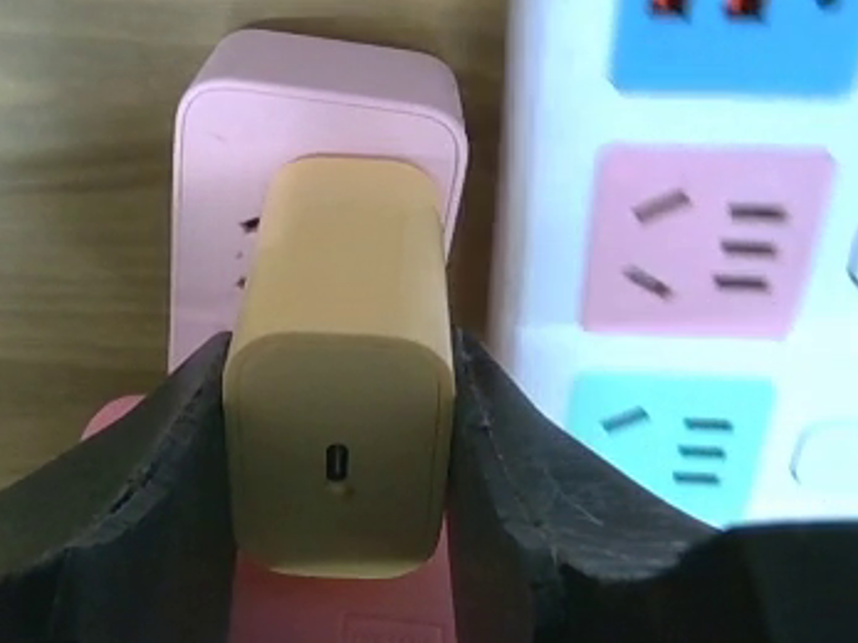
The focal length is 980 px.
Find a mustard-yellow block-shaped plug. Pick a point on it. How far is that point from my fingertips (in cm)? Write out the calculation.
Where the fingertips would meet: pixel (346, 356), depth: about 14.9 cm
Mustard-yellow block-shaped plug: pixel (339, 421), depth: about 11.6 cm
Ahead = object depth - fingertip depth = 11.6 - 14.9 = -3.3 cm
Right of the fingertips: about 0.0 cm
Down from the fingertips: about 0.3 cm
Straight-line distance = sqrt(ahead^2 + right^2 + down^2) = sqrt((-3.3)^2 + 0.0^2 + 0.3^2) = 3.3 cm
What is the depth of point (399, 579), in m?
0.14
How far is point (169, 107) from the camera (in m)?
0.17
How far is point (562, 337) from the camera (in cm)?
15.4
